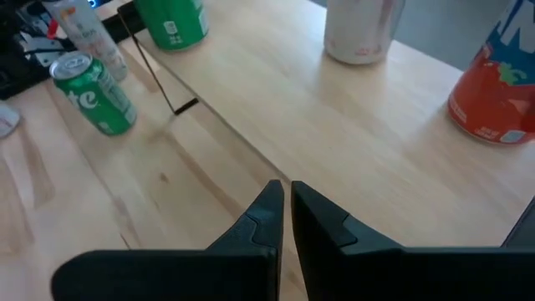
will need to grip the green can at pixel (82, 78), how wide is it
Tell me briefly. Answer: Probably around 0.062 meters.
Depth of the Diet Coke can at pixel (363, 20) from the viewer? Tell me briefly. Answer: 0.224 meters or so.
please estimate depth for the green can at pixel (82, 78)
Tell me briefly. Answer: About 0.345 meters from the camera.
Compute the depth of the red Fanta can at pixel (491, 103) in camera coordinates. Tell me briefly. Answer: Somewhere near 0.182 meters.
